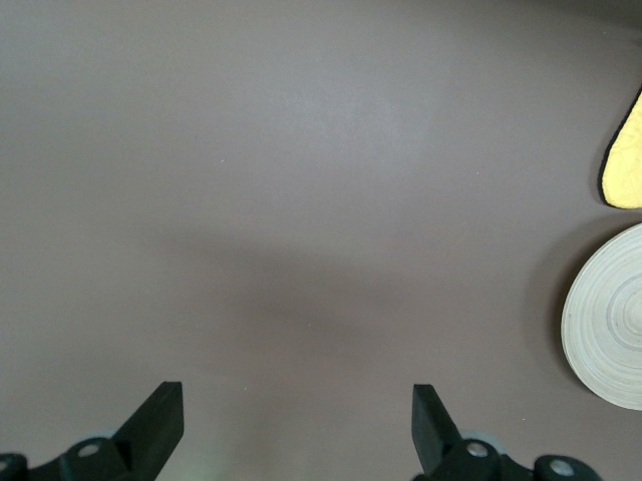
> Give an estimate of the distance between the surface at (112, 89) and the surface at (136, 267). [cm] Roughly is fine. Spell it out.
Twenty-six centimetres.
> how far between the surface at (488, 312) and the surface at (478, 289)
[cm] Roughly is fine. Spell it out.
Four centimetres.
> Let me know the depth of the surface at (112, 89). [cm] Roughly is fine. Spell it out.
Fifty-five centimetres.
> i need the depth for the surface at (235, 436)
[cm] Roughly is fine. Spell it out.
Sixty-four centimetres.
